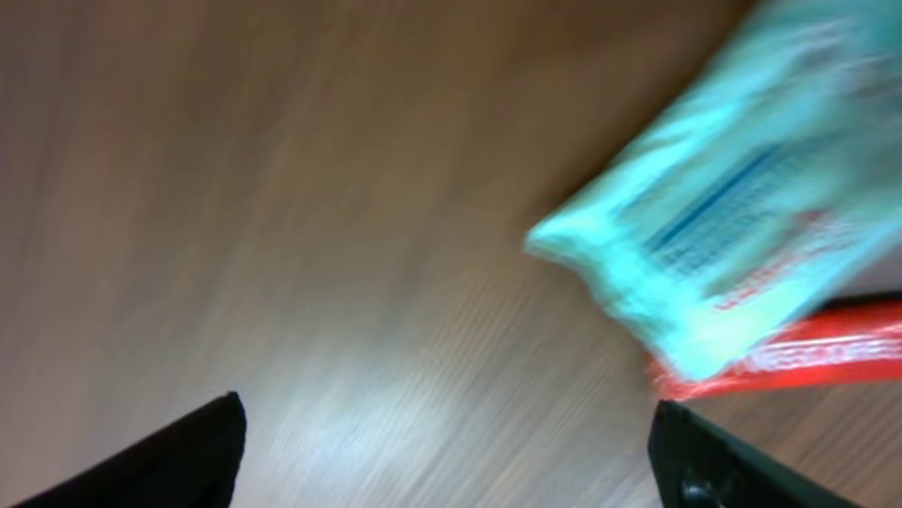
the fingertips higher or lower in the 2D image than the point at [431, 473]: Higher
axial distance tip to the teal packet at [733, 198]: 8 cm
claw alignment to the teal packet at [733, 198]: 10 cm right / 2 cm up
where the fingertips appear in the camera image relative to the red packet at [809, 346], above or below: Below
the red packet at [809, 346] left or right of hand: Right
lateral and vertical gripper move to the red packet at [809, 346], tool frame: 13 cm right / 3 cm down
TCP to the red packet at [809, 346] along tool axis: 6 cm
